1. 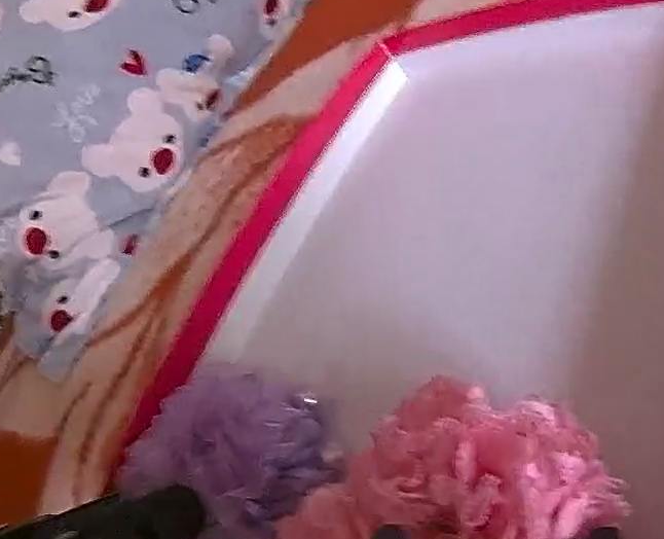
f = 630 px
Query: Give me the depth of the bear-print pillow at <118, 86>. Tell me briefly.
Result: Somewhere near 16.1 inches.
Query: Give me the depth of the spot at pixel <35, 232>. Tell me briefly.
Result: The camera is 15.9 inches from the spot at pixel <35, 232>.
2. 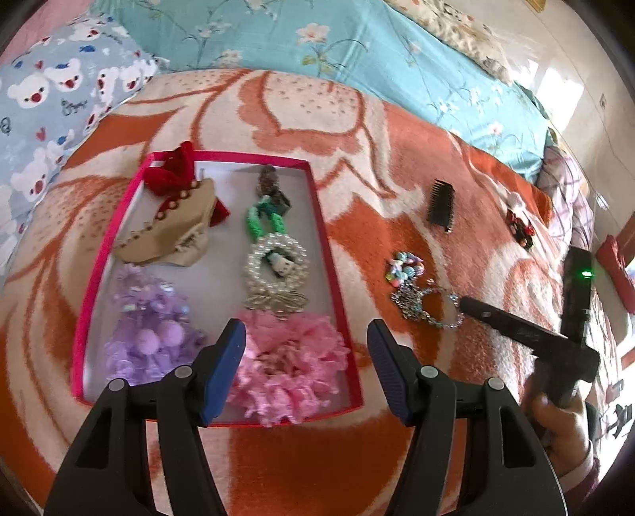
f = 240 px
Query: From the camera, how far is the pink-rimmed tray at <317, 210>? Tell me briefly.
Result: About 10.1 inches.
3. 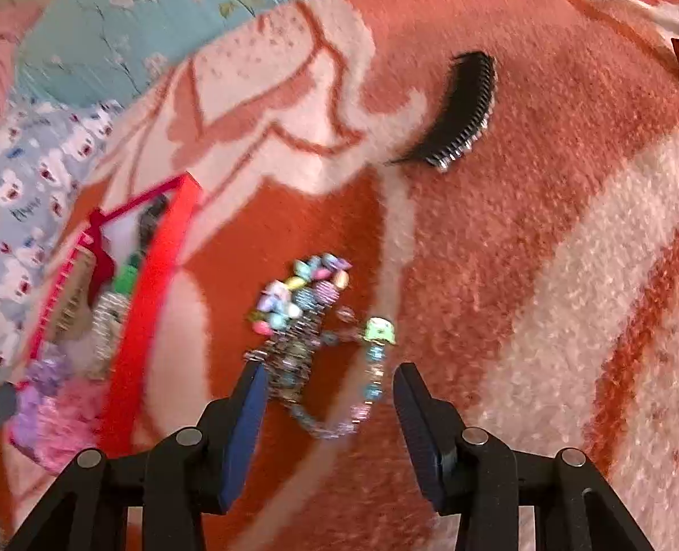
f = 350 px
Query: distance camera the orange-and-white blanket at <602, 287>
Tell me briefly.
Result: Somewhere near 4.6 inches.
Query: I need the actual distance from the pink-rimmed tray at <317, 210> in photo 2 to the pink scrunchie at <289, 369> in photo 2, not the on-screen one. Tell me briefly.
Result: Estimated: 6.6 inches.
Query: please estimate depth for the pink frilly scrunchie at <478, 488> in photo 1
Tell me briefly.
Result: Looks like 4.4 inches.
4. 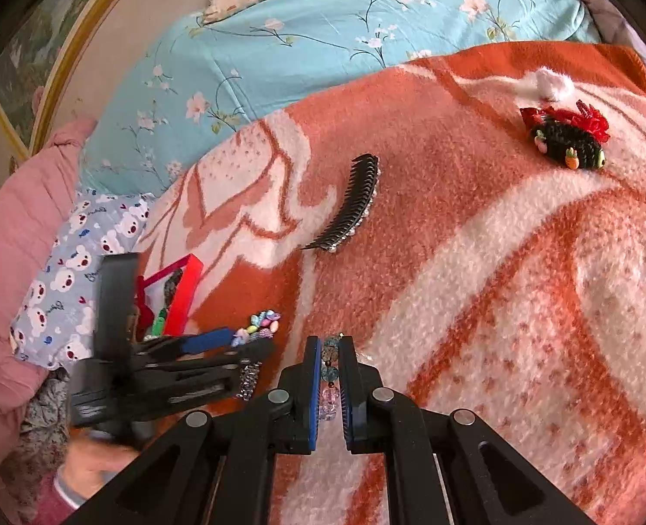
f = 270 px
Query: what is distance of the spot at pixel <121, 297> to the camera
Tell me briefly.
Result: The depth is 4.8 inches.
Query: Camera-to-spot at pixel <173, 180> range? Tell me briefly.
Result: Maybe 22.7 inches.
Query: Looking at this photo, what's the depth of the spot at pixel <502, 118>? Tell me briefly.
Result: Maybe 8.1 inches.
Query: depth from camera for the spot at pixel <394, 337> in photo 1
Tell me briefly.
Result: Looks like 8.4 inches.
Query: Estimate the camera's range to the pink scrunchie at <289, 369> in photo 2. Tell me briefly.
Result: Approximately 5.6 inches.
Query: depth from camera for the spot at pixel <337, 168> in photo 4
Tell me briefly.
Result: Maybe 13.0 inches.
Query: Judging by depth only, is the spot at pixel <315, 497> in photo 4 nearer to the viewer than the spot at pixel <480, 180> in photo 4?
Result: Yes.
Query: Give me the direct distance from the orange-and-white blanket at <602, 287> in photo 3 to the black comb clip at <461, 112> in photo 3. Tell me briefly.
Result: I'd say 6.1 inches.
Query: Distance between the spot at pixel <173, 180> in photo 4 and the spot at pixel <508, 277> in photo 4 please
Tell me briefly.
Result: 27.3 inches or so.
